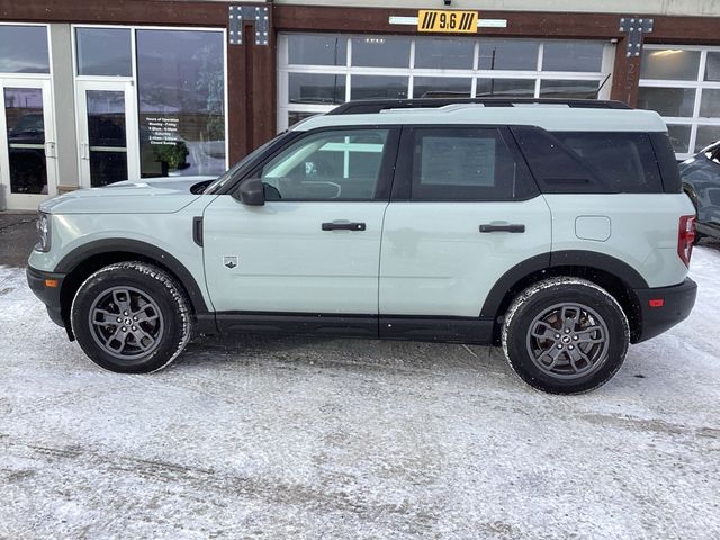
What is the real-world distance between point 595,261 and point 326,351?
2.09 metres

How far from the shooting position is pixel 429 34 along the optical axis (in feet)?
36.0

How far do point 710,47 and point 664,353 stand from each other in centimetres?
894

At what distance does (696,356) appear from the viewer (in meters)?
4.91

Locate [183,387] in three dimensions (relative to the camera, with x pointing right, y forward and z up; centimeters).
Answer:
(-116, 408, -78)

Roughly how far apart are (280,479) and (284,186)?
75.9 inches

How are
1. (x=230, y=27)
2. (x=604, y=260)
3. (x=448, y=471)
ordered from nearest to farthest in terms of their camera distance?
1. (x=448, y=471)
2. (x=604, y=260)
3. (x=230, y=27)

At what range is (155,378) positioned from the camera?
4227 mm

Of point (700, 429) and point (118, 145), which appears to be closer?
point (700, 429)

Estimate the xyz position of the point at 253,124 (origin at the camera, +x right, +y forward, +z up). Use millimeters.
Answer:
(-1922, 11156, 2634)

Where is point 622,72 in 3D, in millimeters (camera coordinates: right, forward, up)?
(4715, 11078, 3544)

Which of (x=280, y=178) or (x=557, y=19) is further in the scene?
(x=557, y=19)

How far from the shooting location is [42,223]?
4.32m

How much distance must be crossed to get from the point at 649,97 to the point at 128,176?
9.85 m

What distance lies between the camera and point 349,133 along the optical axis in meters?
4.13

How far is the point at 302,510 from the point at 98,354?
219 centimetres

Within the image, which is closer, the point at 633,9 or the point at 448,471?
the point at 448,471

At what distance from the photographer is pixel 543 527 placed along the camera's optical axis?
270 cm

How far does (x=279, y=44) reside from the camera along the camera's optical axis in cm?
1119

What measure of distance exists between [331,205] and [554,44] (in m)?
8.91

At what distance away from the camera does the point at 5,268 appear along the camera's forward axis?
7.24m

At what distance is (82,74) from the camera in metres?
11.0

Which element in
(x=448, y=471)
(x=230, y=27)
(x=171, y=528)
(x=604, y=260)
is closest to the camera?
(x=171, y=528)
